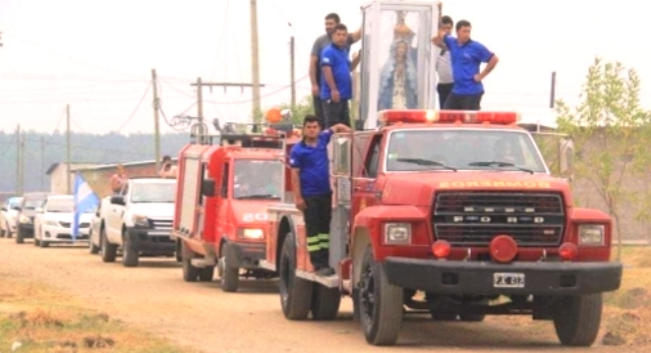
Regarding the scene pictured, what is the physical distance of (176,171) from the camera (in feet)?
106

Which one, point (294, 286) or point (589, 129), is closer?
point (294, 286)

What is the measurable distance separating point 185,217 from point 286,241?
8.52 m

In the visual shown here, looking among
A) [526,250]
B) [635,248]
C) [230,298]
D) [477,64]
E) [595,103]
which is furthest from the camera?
[635,248]

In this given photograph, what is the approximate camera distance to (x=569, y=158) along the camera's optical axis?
16141 mm

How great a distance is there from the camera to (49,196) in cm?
4722

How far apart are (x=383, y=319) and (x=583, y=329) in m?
1.98

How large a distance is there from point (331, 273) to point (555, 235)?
3.01 m

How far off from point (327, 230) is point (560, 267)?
3.36 m

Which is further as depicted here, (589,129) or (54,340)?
(589,129)

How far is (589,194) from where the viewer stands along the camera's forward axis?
4350 cm

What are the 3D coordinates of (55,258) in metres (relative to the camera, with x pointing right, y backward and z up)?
(-6.06, -35.62, -1.85)

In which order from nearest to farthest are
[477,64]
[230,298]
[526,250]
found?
[526,250] → [477,64] → [230,298]

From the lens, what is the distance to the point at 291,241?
1855 centimetres

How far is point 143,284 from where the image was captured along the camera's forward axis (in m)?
25.6

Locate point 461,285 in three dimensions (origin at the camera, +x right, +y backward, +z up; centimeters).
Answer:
(122, -1430, -98)

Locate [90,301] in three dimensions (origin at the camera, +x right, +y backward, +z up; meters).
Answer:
(-3.15, -21.22, -1.67)

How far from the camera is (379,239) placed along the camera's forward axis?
14.6 metres

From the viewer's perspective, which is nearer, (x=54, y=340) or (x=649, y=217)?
(x=54, y=340)

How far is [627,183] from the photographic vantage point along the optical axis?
43.8 metres

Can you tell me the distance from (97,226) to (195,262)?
450 inches

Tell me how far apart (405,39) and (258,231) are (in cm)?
604

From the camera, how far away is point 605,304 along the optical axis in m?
21.0
